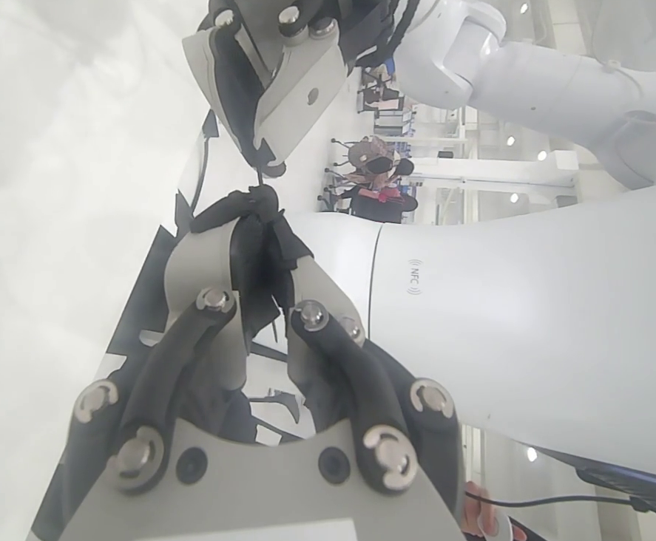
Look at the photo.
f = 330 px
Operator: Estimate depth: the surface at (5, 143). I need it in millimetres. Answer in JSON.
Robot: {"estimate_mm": 165}
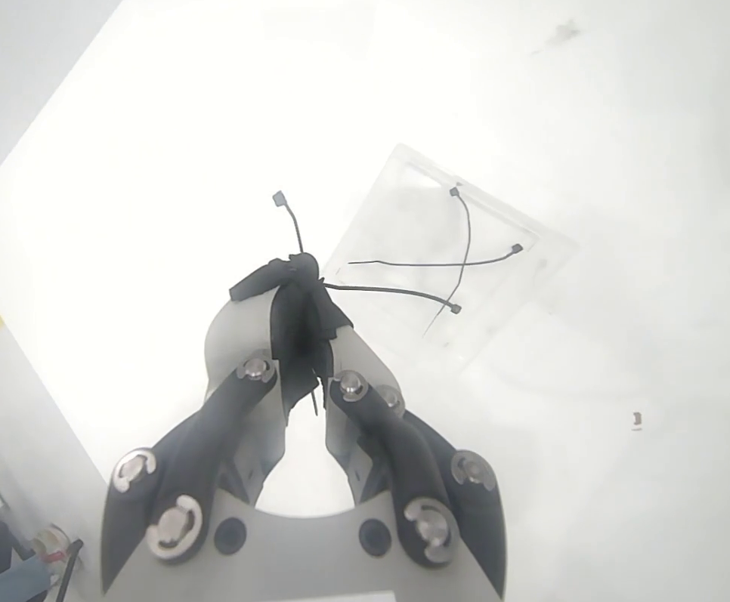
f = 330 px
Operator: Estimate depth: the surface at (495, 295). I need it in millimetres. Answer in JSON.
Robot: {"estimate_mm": 222}
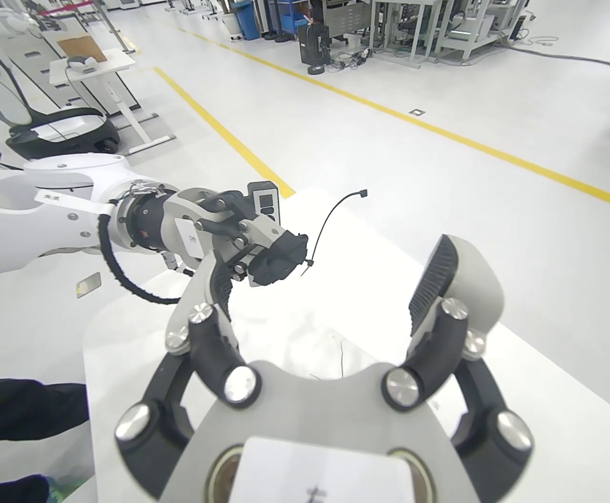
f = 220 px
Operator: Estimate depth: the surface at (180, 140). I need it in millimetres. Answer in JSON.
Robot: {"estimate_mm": 2283}
